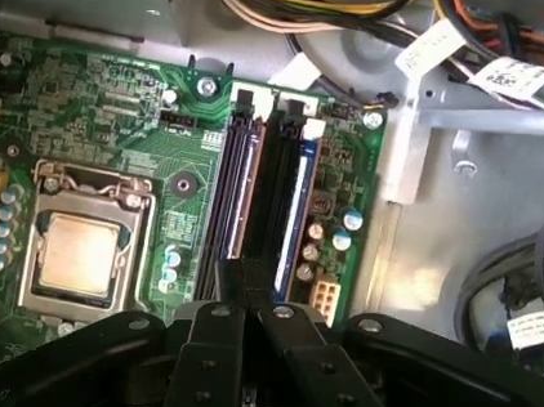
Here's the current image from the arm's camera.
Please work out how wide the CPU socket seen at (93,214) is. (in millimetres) It measures about 49 mm.
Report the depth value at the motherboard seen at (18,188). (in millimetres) About 218 mm from the camera.
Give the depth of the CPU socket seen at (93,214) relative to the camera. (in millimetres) It's about 216 mm away.
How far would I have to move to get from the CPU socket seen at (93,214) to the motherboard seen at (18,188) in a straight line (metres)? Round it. It comes to 0.03 m.
